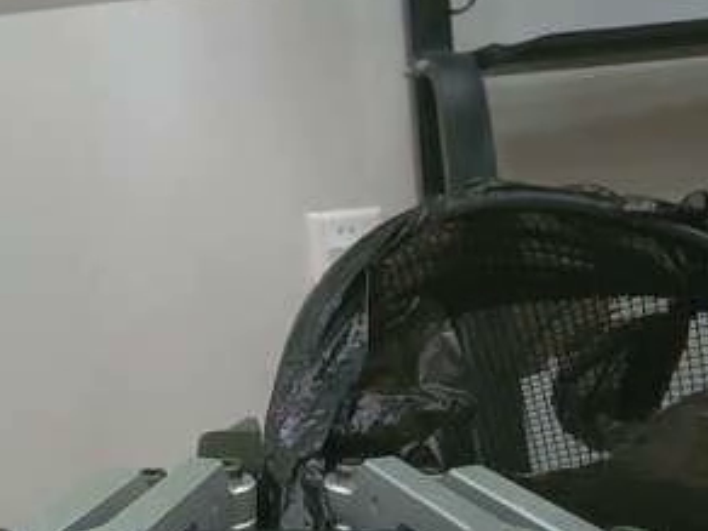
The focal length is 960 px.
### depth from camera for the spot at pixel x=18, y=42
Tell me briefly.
The spot at pixel x=18, y=42 sits about 1023 mm away.

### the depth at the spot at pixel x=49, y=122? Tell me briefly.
Roughly 1040 mm from the viewpoint.

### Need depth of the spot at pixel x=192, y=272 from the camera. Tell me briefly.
1079 mm or so.

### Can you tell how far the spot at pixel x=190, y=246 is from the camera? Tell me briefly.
Approximately 1074 mm.

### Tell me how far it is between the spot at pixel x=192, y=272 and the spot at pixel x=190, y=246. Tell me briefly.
Close to 31 mm.

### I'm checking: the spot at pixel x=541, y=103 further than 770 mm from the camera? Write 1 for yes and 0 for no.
1

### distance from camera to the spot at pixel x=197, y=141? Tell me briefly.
About 1057 mm from the camera.

